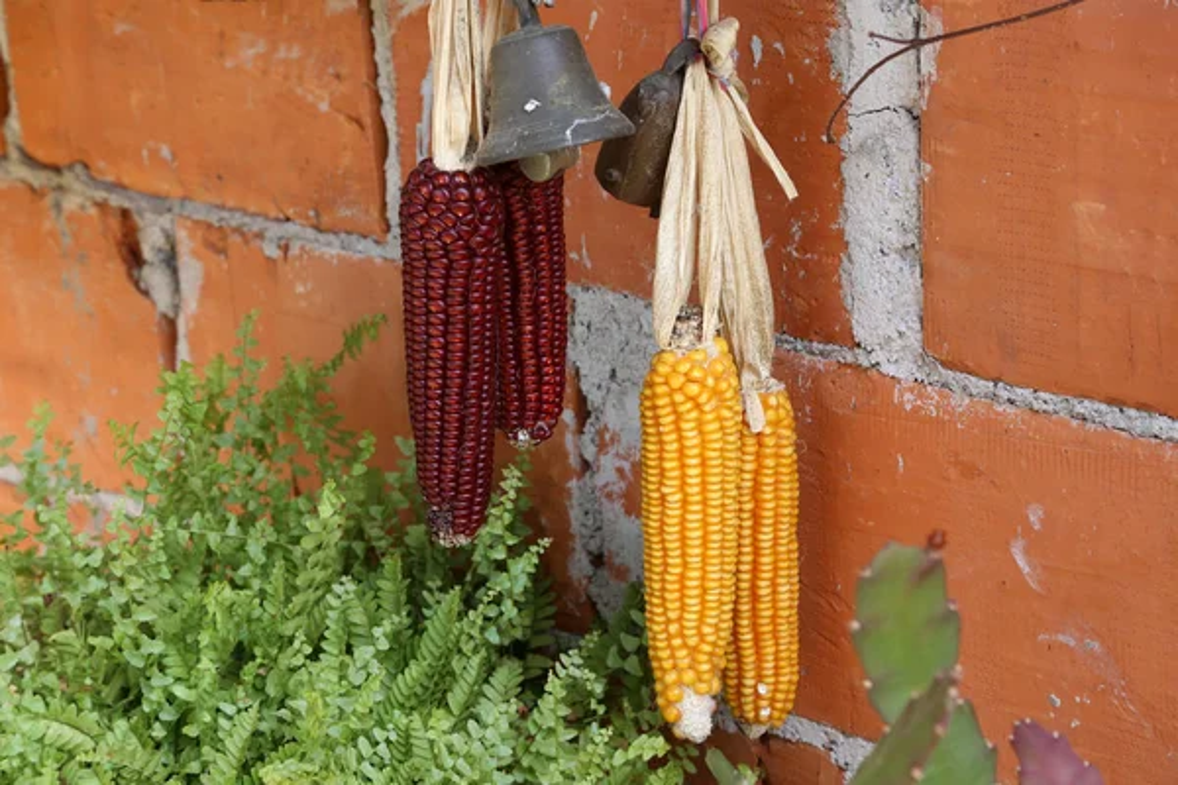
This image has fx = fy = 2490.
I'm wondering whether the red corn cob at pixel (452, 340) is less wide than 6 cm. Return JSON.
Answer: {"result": true}
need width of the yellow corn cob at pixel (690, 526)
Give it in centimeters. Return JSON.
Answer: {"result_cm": 4.3}
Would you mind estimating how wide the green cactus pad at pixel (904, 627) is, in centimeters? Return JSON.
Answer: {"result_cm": 3.9}
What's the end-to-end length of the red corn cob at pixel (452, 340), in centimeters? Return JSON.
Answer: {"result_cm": 17.6}
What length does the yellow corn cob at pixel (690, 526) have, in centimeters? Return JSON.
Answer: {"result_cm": 19.6}
